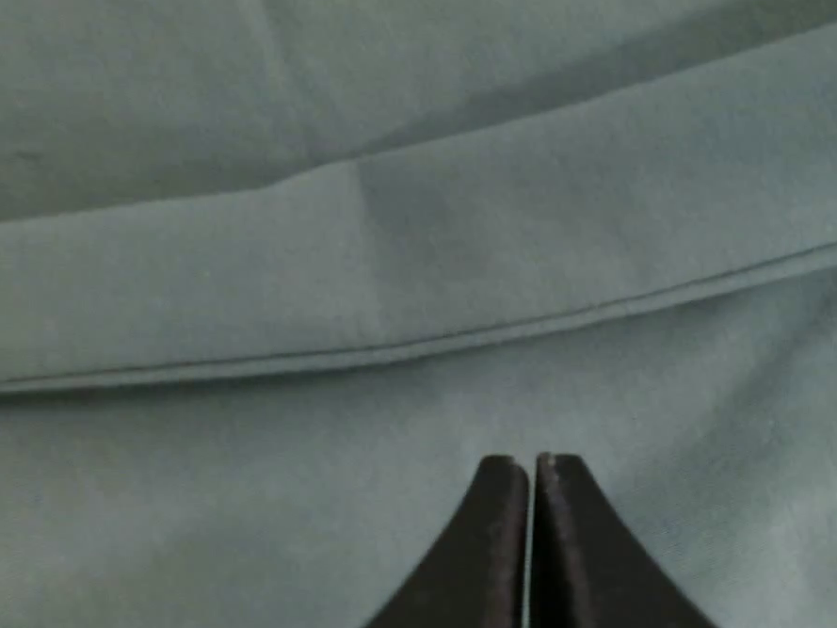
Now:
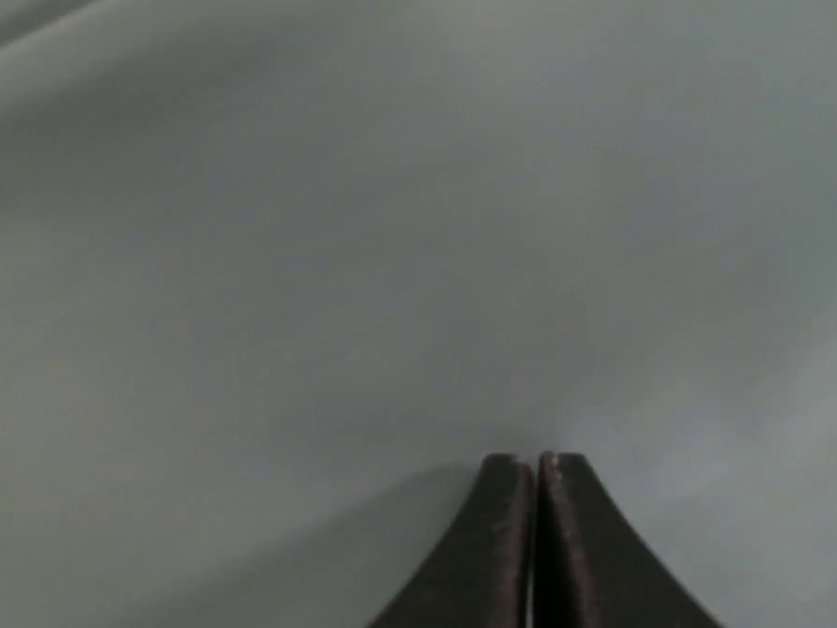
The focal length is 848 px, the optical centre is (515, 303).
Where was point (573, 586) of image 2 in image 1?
on the gripper
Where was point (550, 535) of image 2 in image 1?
on the gripper
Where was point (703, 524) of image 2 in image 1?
hidden
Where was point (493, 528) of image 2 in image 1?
on the gripper
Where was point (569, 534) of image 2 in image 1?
on the gripper
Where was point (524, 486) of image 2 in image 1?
on the gripper
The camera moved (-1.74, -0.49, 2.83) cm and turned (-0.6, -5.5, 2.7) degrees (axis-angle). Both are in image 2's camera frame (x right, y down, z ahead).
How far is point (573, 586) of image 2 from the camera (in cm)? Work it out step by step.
Match in image 1: it moves with the camera, so can't triangulate
Depth by eye ≈ 8.2 cm
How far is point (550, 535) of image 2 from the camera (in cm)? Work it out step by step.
Match in image 1: it moves with the camera, so can't triangulate
Depth by eye ≈ 9.6 cm
